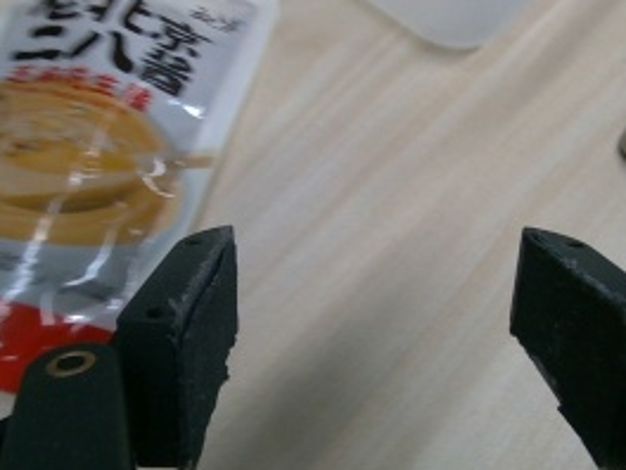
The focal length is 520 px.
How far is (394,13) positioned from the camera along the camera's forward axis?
0.200 meters

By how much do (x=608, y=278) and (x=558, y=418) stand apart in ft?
0.283

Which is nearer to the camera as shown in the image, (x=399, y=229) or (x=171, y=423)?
(x=171, y=423)

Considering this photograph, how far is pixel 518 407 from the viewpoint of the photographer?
5.71 inches

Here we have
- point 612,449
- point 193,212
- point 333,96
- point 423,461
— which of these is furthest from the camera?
point 333,96

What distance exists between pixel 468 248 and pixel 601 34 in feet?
0.387

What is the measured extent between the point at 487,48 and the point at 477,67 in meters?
0.011

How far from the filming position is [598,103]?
0.191 meters

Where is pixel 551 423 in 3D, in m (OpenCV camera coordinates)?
(0.068, 0.054, 0.144)

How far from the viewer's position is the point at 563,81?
0.194m

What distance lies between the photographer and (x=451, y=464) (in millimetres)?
138

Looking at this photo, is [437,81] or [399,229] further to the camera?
[437,81]

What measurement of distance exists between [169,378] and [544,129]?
165mm

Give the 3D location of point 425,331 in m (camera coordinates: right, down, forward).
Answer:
(0.034, 0.029, 0.152)

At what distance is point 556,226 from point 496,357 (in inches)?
2.00

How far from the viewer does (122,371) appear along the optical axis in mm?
71

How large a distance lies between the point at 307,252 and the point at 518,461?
84 millimetres

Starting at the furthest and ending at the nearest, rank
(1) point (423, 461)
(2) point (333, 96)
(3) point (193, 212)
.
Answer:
(2) point (333, 96) > (3) point (193, 212) > (1) point (423, 461)

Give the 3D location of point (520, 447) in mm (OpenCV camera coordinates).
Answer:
(58, 59, 141)

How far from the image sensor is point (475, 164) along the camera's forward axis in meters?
0.176

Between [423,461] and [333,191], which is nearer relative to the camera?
[423,461]

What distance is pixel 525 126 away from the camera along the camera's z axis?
0.605ft

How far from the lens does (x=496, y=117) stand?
185mm
